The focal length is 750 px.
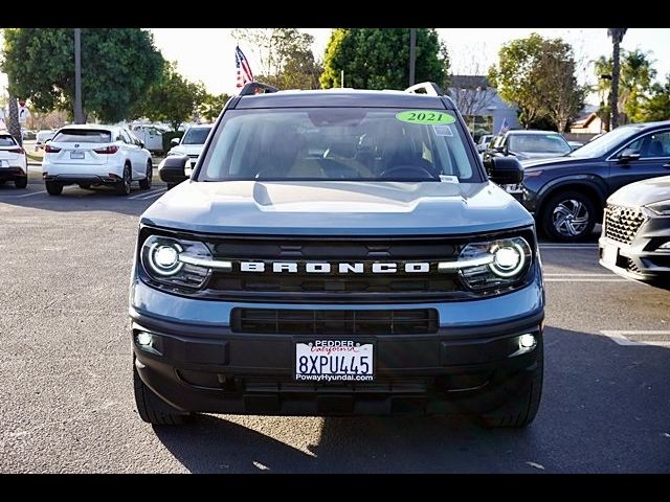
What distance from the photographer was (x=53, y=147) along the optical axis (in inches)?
654

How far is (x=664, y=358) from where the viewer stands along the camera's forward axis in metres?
5.31

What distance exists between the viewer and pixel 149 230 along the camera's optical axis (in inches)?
136

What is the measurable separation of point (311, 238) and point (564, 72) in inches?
1852

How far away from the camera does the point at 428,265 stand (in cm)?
324

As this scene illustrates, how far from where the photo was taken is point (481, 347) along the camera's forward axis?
10.4ft

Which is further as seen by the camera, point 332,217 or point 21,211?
point 21,211

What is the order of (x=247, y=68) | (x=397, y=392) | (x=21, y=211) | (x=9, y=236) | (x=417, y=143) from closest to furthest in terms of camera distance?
(x=397, y=392)
(x=417, y=143)
(x=9, y=236)
(x=21, y=211)
(x=247, y=68)

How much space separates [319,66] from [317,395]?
41863 millimetres

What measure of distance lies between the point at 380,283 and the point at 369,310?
0.47ft

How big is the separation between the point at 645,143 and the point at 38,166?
24825 mm

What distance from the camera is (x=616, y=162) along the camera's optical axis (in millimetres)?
10680

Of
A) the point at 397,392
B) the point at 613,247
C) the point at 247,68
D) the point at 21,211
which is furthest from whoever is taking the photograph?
the point at 247,68

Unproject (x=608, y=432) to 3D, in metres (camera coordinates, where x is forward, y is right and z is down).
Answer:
(3.95, 1.45, 0.96)

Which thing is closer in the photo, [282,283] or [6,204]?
[282,283]

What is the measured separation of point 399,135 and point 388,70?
3081 centimetres

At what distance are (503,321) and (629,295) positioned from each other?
477 centimetres

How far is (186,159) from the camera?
5.27 metres

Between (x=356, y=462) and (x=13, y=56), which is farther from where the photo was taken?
(x=13, y=56)

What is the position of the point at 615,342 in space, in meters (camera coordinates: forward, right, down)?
(5.70, 2.14, 0.70)

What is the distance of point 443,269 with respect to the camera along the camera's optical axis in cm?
325

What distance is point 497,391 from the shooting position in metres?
3.39

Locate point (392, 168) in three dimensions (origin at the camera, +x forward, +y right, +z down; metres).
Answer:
(4.53, 0.35, -0.50)
